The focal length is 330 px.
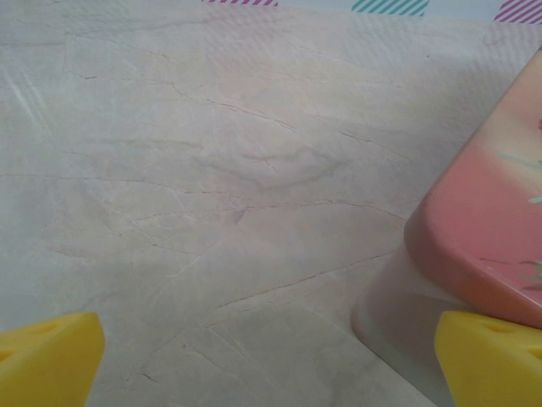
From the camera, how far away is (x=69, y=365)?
0.079 meters

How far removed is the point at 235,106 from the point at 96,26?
0.182m

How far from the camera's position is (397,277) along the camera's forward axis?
109 millimetres

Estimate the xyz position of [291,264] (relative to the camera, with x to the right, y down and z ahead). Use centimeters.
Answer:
(1.3, 3.1, 17.1)

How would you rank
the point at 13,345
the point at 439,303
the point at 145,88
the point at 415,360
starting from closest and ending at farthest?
1. the point at 13,345
2. the point at 439,303
3. the point at 415,360
4. the point at 145,88

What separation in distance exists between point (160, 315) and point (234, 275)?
0.039 meters

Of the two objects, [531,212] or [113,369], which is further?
[113,369]

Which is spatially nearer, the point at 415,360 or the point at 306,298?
the point at 415,360

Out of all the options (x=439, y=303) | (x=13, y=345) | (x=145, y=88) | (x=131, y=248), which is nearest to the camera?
(x=13, y=345)

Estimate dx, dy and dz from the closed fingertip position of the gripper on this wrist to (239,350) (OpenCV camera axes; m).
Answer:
(-0.012, 0.028, 0.051)

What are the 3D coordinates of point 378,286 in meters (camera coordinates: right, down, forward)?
(0.043, 0.031, 0.126)

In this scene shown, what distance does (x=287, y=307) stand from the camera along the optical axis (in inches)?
6.19

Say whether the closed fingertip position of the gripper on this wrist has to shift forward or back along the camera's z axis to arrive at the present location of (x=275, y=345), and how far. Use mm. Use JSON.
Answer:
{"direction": "forward", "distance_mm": 53}

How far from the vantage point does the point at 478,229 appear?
0.085 meters

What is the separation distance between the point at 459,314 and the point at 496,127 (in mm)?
67

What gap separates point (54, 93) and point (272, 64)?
17.4 centimetres

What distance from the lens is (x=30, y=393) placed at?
0.067 m

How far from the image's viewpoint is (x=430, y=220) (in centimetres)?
8.8

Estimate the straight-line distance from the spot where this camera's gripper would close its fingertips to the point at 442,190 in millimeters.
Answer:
63

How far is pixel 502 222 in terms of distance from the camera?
8.7cm

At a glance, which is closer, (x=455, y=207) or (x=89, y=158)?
(x=455, y=207)

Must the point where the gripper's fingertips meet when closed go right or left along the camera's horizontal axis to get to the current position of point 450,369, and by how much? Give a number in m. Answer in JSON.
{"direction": "right", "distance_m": 0.048}

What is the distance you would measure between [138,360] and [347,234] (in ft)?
0.393

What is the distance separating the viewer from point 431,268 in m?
0.090

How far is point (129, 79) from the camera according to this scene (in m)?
0.264

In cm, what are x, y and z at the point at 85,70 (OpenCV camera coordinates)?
(-14.7, -10.9, 26.8)
